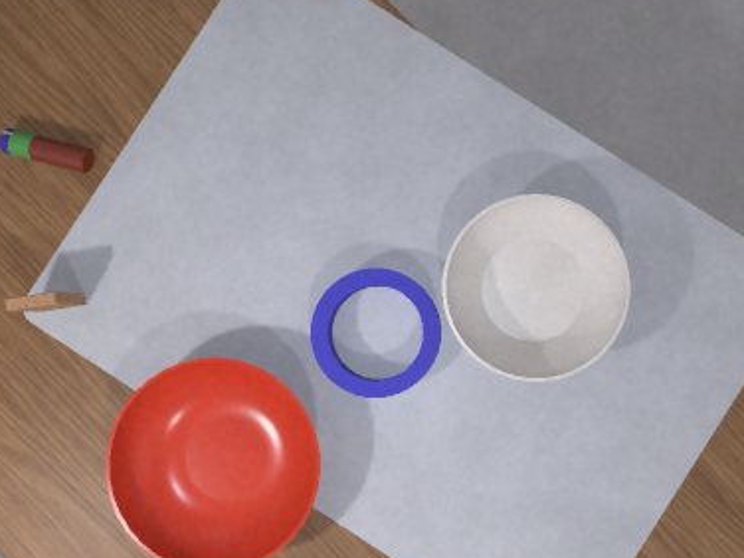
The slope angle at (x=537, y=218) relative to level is 46°.
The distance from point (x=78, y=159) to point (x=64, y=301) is 4.6in.
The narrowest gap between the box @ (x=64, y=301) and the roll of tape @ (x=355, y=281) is 7.5in.
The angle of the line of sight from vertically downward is 7°.
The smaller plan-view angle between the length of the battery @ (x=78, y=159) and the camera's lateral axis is 15°.
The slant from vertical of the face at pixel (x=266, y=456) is 89°.
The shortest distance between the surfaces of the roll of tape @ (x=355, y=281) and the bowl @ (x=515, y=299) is 0.5in.
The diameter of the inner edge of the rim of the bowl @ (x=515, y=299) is 5.5in.
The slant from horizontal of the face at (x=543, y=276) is 0°.
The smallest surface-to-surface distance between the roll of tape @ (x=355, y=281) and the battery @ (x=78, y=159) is 8.7in.
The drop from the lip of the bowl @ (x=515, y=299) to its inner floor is 1.3in.
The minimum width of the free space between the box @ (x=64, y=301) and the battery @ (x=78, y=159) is 3.9in.
